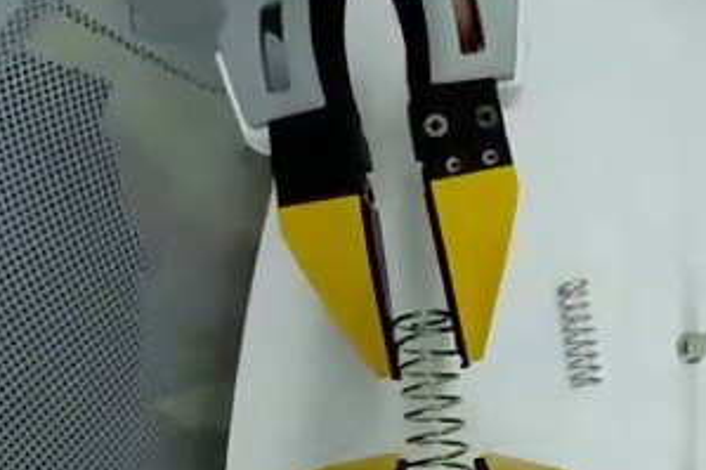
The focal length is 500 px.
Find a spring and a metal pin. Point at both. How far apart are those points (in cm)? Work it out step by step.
Spring: at (579, 334), depth ≈ 23.5 cm
Metal pin: at (695, 346), depth ≈ 21.9 cm
Gap in the image plane ≈ 5.8 cm
Depth gap = 23.5 - 21.9 = 1.6 cm
Straight-line distance = sqrt(gap in the image plane^2 + depth gap^2) = sqrt(5.8^2 + 1.6^2) = 6.0 cm
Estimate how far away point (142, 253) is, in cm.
24.4
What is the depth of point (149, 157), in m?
0.246
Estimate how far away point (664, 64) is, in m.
0.296
